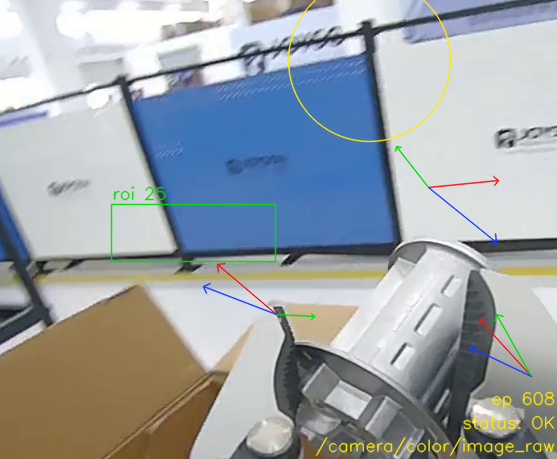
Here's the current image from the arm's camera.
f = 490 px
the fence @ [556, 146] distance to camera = 2.1 m.
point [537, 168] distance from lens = 2.1 m.
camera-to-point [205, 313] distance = 2.6 m.
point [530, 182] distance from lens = 2.2 m.
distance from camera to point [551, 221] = 2.2 m.
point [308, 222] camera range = 2.8 m.
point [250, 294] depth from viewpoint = 2.7 m.
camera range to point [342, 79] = 2.4 m.
